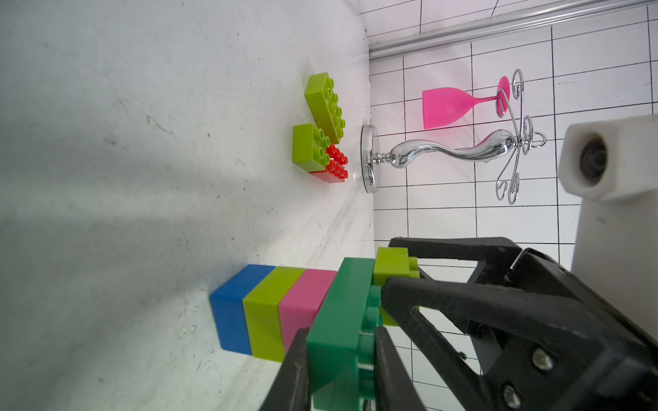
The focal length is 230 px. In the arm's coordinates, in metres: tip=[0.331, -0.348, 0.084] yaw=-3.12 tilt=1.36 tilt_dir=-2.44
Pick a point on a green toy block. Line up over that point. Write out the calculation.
Green toy block: at (261, 301)
Going straight down, the gripper lands at: (251, 328)
Offset right in the image ≈ 0.001 m
Offset up in the image ≈ 0.011 m
Image right, in the arm's axes = (cos(yaw), sin(yaw)) = (cos(-3.12), sin(-3.12)) = (-1.000, -0.022)
Image up, in the arm's axes = (-sin(yaw), cos(yaw)) = (0.022, -1.000)
Move = offset right * image right + offset up * image up = 0.001 * (-1.000, -0.022) + 0.011 * (0.022, -1.000) = (-0.001, -0.011) m
Target = tip + move = (0.331, -0.348) + (-0.001, -0.011) = (0.330, -0.359) m
Length of the move = sqrt((-0.001)^2 + (-0.011)^2) = 0.011 m
Lined up to begin with (within 0.02 m)? 0.011 < 0.02, so yes
